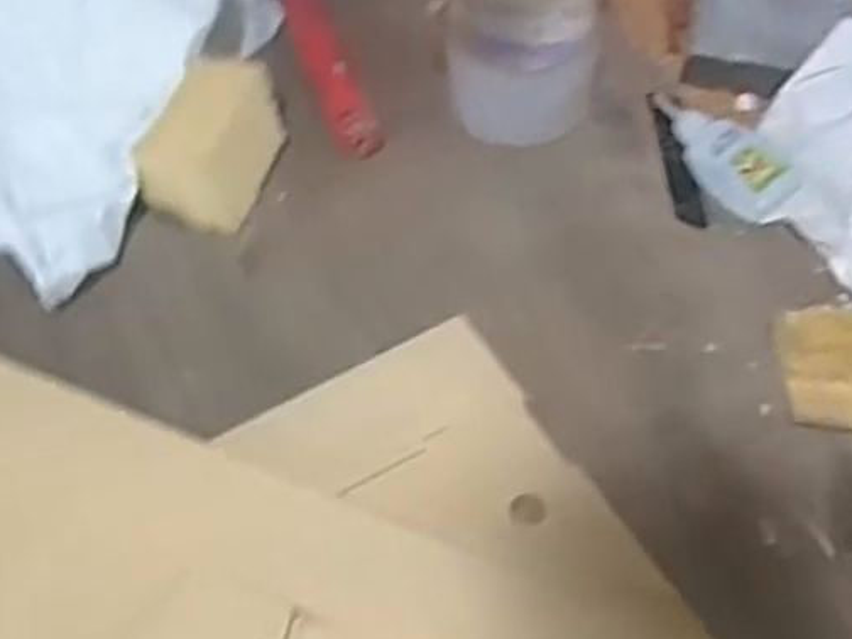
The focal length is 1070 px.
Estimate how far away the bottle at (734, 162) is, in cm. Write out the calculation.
Opposite edges: (661, 144), (800, 190)
True span ≈ 7.8 cm
Span in pixels = √((800 − 661)² + (190 − 144)²) = 146 px
Distance from the camera = focal length × true span / span in pixels = 1070 × 7.8 / 146 = 57.2 cm
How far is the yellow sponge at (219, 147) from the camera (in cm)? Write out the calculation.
Opposite edges: (256, 60), (179, 220)
True span ≈ 9.5 cm
Span in pixels = √((256 − 179)² + (220 − 60)²) = 178 px
Distance from the camera = focal length × true span / span in pixels = 1070 × 9.5 / 178 = 57.1 cm
